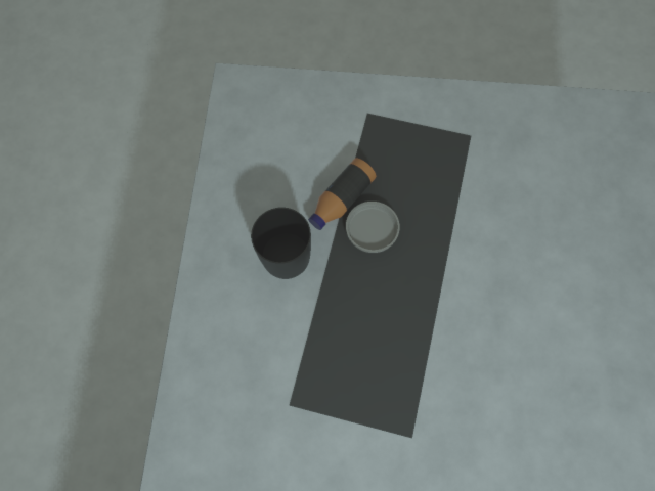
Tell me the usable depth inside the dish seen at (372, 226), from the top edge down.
0.7 inches
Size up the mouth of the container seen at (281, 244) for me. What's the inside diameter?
3.6 inches
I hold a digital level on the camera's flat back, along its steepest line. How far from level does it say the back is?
19 degrees
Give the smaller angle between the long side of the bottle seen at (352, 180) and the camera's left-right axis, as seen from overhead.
50 degrees
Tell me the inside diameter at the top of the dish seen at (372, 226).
3.5 inches
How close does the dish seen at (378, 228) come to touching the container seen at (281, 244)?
2.7 inches
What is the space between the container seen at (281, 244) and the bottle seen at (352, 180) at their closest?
1.0 inches
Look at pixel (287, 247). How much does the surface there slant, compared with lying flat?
0 degrees
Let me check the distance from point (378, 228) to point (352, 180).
3.9 inches
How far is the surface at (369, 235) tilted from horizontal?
0 degrees
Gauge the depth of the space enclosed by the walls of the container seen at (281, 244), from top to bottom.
4.1 inches
